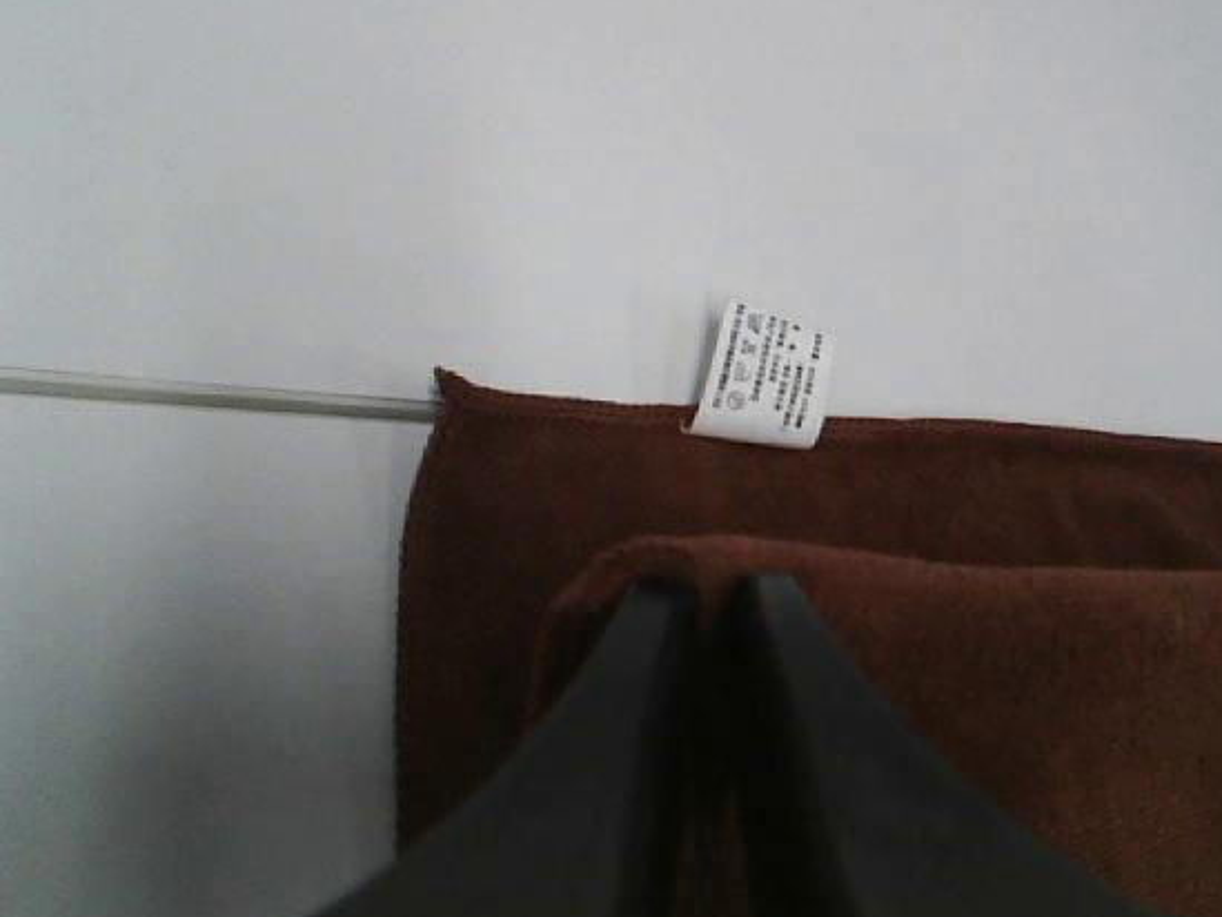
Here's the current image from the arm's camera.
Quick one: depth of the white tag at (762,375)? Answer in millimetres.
Roughly 225 mm.

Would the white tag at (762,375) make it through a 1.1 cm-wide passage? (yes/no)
No.

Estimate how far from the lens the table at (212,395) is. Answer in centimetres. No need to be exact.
About 19 cm.

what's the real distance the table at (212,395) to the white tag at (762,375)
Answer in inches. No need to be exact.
The distance is about 4 in.

